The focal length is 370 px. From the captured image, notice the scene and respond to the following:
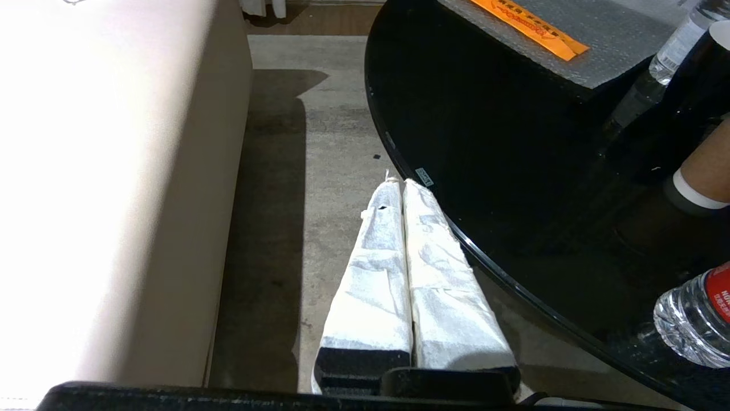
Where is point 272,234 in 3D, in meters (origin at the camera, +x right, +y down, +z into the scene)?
(-0.211, 0.049, 0.849)

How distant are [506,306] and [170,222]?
26.10 inches

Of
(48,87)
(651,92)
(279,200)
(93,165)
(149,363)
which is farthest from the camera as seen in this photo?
(279,200)

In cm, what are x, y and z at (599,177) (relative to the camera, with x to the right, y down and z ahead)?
(26.8, -4.0, 41.8)

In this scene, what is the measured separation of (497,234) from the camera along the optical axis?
1.194 ft

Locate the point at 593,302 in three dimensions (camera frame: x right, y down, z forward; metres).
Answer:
(0.206, 0.080, 0.329)

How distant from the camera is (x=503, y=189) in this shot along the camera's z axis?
39.9 centimetres

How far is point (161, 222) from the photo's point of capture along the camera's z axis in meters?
0.388

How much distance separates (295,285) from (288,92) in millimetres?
633

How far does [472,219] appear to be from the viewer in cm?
37.3

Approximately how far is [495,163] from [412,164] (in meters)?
0.097

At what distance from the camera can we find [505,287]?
13.24 inches

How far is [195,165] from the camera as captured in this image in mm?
485

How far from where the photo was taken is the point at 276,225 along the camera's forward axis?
863mm

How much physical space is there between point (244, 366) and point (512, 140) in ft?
1.980

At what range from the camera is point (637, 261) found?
357 millimetres

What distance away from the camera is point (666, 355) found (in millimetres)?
304

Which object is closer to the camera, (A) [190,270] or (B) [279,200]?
(A) [190,270]

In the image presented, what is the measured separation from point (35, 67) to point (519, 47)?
25.91 inches

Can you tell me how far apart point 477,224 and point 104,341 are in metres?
0.350

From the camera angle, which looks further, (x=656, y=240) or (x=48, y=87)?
(x=48, y=87)

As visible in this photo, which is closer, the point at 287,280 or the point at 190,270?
the point at 190,270

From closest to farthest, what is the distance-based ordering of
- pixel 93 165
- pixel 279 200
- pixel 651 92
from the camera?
pixel 93 165
pixel 651 92
pixel 279 200
